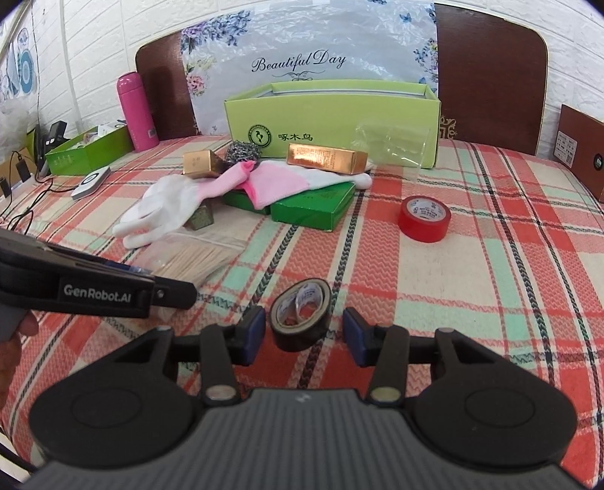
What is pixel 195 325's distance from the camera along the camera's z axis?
171 mm

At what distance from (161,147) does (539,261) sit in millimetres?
648

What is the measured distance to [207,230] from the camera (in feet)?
0.856

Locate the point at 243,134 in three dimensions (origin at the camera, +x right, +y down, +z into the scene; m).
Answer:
(-0.082, -0.152, 0.364)

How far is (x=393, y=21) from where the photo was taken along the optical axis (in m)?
0.326

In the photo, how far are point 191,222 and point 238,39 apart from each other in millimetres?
388

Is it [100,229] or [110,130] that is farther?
[110,130]

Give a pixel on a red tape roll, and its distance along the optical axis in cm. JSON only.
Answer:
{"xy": [424, 219], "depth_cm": 21.6}

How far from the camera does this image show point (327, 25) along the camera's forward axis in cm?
36.1

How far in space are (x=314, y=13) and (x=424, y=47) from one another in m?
0.190

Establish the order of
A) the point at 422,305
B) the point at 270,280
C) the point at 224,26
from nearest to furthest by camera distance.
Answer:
1. the point at 422,305
2. the point at 270,280
3. the point at 224,26

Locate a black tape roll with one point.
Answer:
[302,315]

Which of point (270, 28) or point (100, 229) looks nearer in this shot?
point (100, 229)

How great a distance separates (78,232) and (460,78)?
619 mm

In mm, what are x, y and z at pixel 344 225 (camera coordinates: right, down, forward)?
(37, -15, 243)

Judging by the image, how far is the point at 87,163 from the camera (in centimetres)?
46.3

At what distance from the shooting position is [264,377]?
142 millimetres

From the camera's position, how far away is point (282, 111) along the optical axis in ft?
1.071

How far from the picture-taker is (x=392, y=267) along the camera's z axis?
0.660 feet
